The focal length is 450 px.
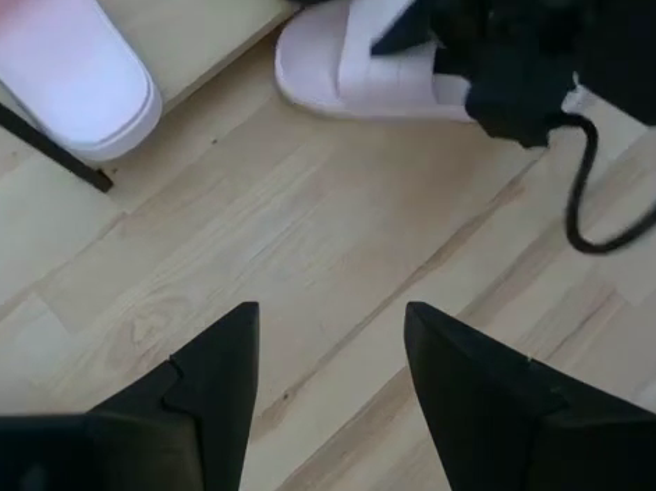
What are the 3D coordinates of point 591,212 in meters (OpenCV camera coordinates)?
(0.223, -0.028, 0.397)

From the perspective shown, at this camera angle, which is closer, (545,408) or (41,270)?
(545,408)

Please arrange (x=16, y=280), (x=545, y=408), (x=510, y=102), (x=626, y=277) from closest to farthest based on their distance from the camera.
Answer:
(x=545, y=408) → (x=510, y=102) → (x=16, y=280) → (x=626, y=277)

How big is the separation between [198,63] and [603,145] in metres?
0.353

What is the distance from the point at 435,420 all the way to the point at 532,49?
0.239 m

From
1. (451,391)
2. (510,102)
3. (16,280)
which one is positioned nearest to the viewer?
(451,391)

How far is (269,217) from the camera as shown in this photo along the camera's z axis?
364 mm

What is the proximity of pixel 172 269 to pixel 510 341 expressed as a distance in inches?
10.79

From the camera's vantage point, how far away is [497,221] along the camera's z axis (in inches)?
15.06

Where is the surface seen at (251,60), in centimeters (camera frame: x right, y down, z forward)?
(-6.7, -16.1, 38.7)

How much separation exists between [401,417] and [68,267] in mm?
286

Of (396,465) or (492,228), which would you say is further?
(492,228)

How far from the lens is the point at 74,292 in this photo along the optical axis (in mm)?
341

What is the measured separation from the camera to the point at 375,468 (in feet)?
1.113

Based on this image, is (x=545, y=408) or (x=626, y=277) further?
(x=626, y=277)

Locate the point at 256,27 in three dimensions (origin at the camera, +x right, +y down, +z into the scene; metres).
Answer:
(-0.056, -0.171, 0.350)

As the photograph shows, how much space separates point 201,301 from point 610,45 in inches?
11.59

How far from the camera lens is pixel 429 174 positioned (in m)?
0.384

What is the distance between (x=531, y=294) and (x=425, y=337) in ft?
1.031

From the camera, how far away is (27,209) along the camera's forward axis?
1.144 feet

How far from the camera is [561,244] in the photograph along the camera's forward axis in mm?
386

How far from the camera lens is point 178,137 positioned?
1.213ft

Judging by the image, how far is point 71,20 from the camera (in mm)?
309
